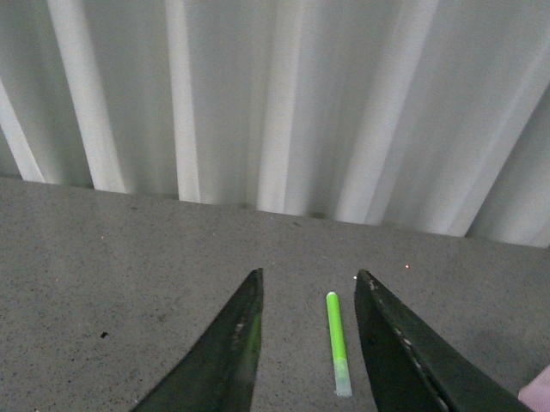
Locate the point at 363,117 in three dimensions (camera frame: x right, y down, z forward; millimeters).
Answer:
(137, -144, 526)

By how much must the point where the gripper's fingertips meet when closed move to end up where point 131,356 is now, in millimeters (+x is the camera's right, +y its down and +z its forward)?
(-164, 137, 268)

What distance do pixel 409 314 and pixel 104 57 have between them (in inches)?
22.13

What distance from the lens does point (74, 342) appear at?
0.376 metres

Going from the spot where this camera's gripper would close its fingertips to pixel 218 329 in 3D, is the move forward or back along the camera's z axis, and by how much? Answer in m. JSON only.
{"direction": "back", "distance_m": 0.029}

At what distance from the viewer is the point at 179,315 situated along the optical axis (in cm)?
42.1

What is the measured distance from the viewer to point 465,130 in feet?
1.735

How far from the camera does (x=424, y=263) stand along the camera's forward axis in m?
0.556

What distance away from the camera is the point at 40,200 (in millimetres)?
586

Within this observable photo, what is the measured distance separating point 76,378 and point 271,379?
19.9 cm

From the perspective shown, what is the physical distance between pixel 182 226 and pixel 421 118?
418 mm

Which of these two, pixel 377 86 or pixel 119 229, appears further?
pixel 119 229

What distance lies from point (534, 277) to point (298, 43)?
0.523 metres

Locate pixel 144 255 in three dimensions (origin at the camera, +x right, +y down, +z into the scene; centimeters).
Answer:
(-19.1, 6.5, 50.4)

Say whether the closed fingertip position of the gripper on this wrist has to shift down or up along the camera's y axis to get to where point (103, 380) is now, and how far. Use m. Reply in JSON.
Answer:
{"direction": "down", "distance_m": 0.151}

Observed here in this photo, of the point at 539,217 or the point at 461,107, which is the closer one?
the point at 461,107

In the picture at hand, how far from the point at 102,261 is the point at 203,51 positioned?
327mm

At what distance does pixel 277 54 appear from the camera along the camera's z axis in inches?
18.62

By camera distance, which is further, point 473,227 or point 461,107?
point 473,227

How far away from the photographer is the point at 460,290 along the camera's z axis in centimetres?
51.2

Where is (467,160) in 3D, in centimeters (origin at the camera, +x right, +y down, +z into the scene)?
(30.6, -8.0, 54.2)

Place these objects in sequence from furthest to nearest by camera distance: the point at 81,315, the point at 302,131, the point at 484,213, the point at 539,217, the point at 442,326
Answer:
the point at 484,213
the point at 539,217
the point at 302,131
the point at 442,326
the point at 81,315

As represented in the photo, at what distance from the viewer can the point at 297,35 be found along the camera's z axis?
1.444 ft

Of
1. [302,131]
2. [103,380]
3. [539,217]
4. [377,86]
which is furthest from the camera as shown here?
[539,217]

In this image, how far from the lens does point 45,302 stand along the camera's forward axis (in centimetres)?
41.7

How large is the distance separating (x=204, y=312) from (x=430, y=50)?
452 mm

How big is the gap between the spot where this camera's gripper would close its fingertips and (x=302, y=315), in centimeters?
36.0
